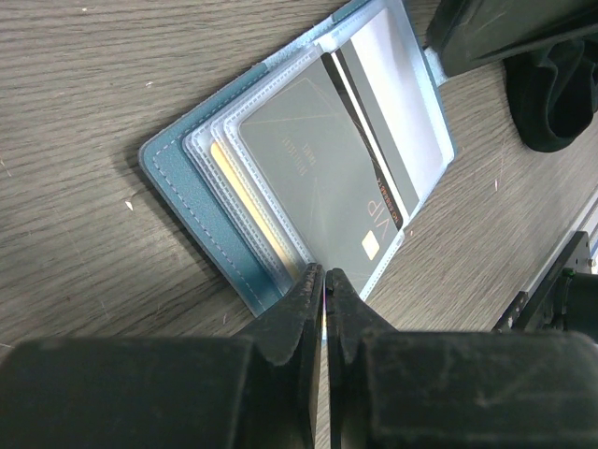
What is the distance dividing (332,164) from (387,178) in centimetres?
3.7

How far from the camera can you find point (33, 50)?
0.106 m

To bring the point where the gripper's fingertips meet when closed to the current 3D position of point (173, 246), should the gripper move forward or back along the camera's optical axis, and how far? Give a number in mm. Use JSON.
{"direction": "back", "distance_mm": 19}

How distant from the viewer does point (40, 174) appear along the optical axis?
107 mm

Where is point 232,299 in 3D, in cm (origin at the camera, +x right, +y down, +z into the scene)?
(-2.3, 2.6, 14.4)

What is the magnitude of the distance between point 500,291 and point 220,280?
234mm

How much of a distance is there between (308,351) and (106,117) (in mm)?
86

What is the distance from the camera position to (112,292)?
0.389 ft

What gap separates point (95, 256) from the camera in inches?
4.57

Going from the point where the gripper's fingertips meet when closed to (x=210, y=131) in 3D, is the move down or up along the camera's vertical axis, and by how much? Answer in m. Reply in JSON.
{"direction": "up", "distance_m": 0.046}

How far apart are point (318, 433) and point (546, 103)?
0.259 meters

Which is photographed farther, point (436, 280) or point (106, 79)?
point (436, 280)

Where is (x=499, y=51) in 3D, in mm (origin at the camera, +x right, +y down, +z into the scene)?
(82, -71, 160)

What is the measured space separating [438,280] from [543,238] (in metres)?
0.182

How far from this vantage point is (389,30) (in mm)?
181

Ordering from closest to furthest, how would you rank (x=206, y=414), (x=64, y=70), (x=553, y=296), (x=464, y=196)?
1. (x=206, y=414)
2. (x=64, y=70)
3. (x=464, y=196)
4. (x=553, y=296)

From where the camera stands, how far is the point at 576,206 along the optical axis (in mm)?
414

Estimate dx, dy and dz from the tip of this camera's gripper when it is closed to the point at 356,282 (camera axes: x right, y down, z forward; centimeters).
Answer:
(1.5, 0.5, 1.5)

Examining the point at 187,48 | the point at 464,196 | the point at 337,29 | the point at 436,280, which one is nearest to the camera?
the point at 187,48

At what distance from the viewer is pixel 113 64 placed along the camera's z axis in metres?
0.118

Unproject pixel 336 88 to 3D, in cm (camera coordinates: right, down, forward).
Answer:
(1.5, -5.2, 15.6)

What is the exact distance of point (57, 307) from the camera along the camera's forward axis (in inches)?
4.34

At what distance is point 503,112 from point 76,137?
27.9cm

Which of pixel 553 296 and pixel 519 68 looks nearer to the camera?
pixel 519 68

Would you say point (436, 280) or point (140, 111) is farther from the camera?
point (436, 280)

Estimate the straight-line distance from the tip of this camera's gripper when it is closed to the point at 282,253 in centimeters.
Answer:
1.9

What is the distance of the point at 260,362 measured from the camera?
0.130 ft
